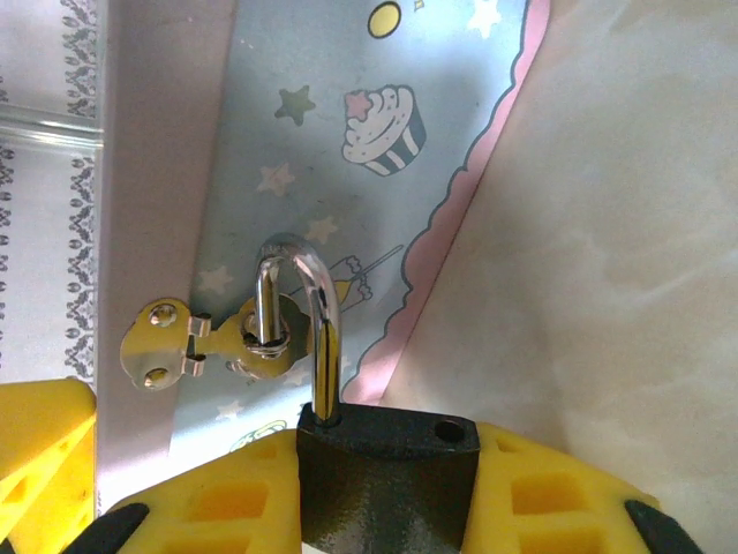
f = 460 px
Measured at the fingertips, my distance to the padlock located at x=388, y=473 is 0.017 meters.
